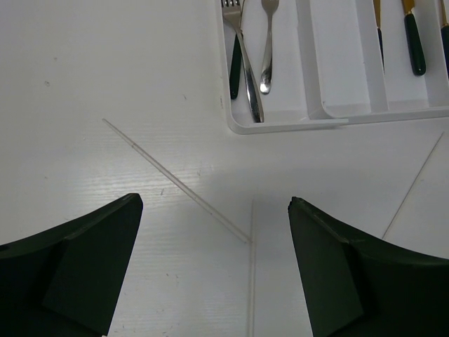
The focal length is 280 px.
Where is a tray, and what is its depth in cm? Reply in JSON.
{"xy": [331, 82], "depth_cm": 35.0}
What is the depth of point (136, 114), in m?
0.339
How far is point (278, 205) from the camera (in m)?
0.342
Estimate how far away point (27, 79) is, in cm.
33.5
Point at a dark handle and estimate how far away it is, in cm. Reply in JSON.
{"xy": [415, 48], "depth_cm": 34.9}
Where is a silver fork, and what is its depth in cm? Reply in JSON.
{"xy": [231, 10], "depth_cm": 34.1}
